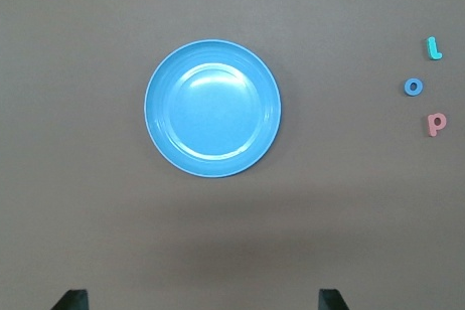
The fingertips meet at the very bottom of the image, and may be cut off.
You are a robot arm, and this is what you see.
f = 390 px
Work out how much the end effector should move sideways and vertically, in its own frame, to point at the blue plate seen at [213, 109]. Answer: Go 0.014 m left and 0.086 m up.
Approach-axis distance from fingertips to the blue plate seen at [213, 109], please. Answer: Something like 0.422 m.
